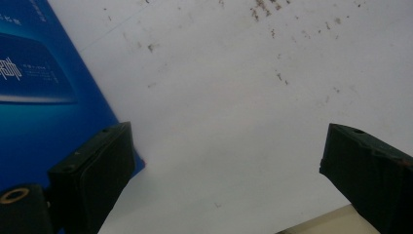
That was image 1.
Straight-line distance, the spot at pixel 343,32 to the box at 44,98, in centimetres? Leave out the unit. 28.2
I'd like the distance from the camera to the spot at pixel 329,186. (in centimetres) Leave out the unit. 23.2
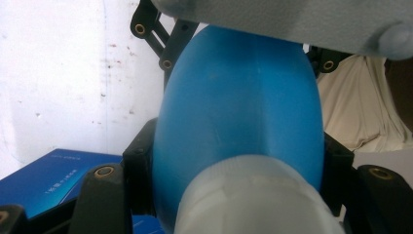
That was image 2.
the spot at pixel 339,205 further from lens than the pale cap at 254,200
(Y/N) Y
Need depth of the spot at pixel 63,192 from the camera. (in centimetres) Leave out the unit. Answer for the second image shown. 26.7
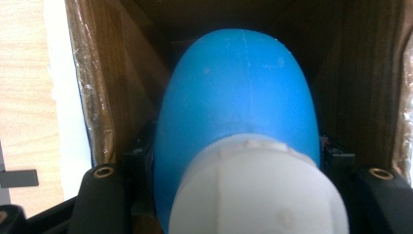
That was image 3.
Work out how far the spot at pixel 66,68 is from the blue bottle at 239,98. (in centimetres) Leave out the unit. 22.2
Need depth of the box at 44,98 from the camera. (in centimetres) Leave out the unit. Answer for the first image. 17.2
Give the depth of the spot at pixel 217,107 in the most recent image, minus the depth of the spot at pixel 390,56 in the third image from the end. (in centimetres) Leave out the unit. -13.8
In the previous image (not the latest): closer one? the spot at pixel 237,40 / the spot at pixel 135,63 spot at pixel 237,40
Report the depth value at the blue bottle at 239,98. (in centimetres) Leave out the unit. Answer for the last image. 6.9
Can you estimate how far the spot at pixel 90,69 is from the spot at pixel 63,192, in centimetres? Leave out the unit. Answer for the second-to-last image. 17.9
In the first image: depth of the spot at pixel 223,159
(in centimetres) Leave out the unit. 24.3
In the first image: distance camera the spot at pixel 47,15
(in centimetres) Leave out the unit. 23.0
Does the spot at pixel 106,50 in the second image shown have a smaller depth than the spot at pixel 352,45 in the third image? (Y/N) N
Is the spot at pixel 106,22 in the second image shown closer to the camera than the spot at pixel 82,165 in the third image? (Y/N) N
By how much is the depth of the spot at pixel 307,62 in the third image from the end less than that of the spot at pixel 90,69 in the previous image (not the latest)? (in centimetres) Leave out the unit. 10.6
